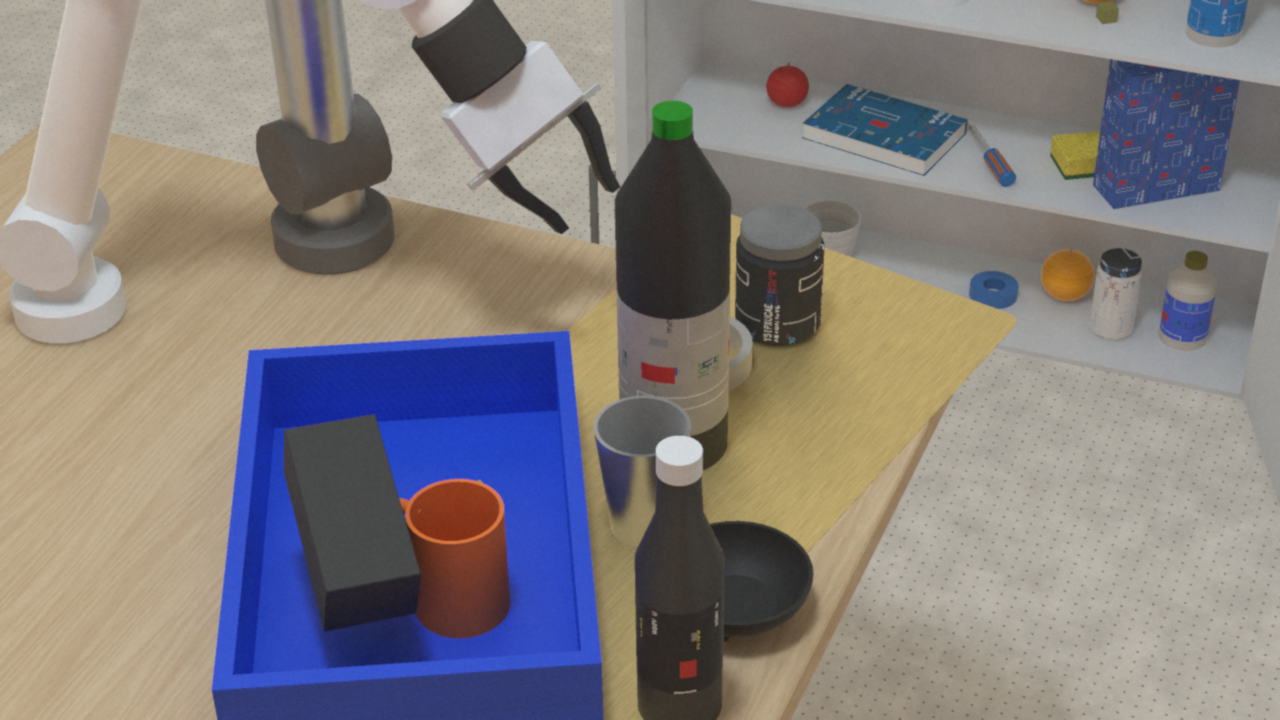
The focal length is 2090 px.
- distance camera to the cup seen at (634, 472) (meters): 1.5
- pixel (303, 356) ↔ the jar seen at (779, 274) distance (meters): 0.4
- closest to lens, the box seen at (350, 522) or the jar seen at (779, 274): box
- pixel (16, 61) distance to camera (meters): 3.7
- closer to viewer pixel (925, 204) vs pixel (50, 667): pixel (50, 667)
